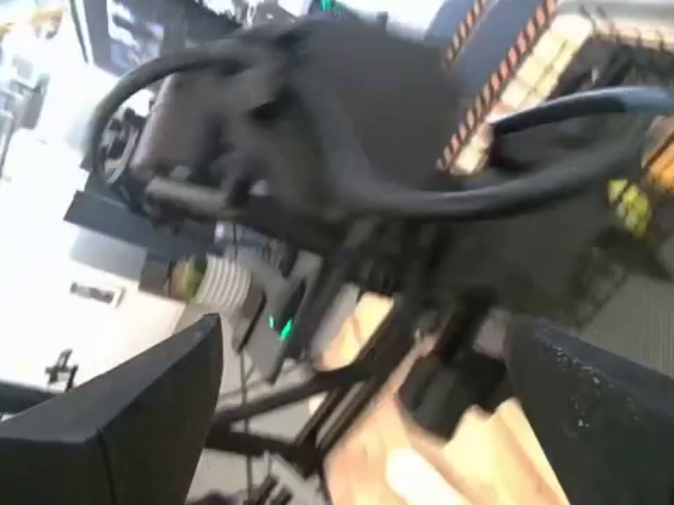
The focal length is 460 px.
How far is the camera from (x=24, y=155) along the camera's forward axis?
430.5 centimetres

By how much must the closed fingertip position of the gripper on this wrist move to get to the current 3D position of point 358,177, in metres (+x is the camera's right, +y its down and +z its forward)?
(-0.002, -0.042, 0.031)

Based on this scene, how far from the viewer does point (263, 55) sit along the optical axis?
141mm

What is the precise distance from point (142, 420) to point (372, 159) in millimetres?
100

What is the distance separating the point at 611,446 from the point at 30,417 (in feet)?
0.287

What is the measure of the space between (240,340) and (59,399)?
1076mm

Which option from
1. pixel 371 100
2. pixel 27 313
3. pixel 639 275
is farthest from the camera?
pixel 27 313

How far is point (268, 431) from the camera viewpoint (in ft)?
2.473

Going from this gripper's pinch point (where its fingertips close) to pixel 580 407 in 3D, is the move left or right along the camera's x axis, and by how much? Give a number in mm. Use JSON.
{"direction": "right", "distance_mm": 35}

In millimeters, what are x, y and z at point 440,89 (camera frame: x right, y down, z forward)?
(31, -49, 139)

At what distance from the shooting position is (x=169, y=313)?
533.3cm

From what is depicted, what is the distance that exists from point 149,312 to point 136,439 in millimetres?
5623

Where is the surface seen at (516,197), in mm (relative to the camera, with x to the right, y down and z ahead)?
(60, -19, 154)

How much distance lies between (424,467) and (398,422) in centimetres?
11.5

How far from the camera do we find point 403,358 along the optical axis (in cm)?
68.5

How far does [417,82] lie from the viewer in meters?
0.139

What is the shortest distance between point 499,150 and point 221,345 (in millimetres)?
133

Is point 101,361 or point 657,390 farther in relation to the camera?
point 101,361

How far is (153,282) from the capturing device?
5333 millimetres

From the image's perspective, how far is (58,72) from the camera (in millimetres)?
4169

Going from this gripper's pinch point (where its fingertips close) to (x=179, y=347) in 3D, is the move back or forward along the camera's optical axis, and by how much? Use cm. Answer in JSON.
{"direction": "back", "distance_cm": 2.4}

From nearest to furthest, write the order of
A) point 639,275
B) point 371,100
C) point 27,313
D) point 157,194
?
point 371,100 < point 157,194 < point 639,275 < point 27,313

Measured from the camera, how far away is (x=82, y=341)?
15.723 feet

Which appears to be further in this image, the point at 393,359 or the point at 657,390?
the point at 393,359

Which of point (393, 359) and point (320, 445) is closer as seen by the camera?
point (393, 359)

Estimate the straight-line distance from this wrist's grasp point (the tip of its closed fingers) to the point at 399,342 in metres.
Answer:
0.582

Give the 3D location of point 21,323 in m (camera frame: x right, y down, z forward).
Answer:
(-3.213, 0.722, 4.528)
